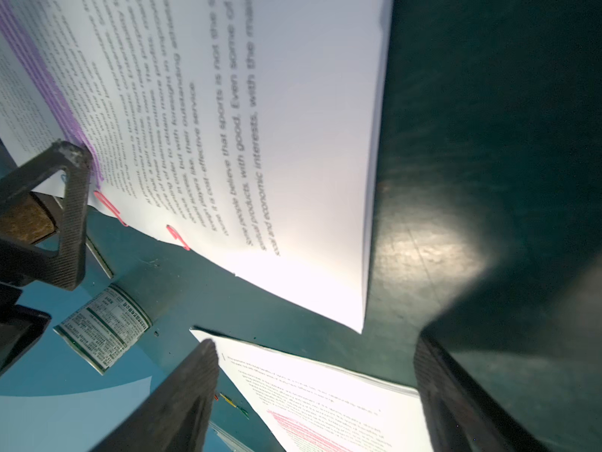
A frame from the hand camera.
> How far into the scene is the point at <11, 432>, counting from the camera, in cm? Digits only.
47.0
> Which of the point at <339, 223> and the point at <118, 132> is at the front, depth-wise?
point at <339, 223>
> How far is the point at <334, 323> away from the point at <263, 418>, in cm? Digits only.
24.7
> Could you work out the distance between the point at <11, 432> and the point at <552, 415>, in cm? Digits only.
73.4
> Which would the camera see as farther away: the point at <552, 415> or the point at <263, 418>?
point at <263, 418>
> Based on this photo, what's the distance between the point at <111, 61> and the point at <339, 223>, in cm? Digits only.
10.2
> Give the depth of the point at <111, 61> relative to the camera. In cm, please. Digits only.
9.5
